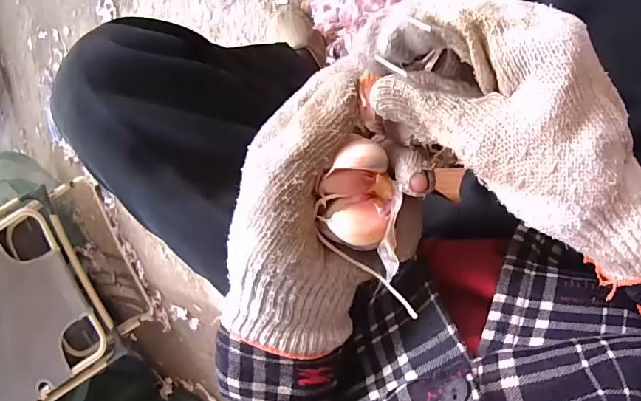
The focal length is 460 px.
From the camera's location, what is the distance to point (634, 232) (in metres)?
0.143

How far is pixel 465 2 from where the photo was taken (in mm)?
143

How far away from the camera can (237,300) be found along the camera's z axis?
0.213 m

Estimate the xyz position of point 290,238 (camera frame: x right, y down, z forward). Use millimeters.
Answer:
(-13, 16, 197)

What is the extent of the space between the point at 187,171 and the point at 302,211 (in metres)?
0.144

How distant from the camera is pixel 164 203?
315 mm

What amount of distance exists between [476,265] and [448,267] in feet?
0.051

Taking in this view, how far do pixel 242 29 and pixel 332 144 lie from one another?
57.7 centimetres

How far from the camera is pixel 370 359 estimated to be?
0.803 ft

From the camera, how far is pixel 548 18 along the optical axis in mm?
135

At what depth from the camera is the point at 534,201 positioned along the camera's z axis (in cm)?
15.2

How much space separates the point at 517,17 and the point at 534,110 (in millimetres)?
34

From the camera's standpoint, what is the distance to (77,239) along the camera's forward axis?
1374 mm

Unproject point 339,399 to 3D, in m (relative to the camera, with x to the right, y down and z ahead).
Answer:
(0.007, 0.114, 0.246)

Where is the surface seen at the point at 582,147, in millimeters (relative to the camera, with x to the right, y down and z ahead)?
(89, -19, 138)

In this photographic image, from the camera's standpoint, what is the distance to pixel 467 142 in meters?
0.156
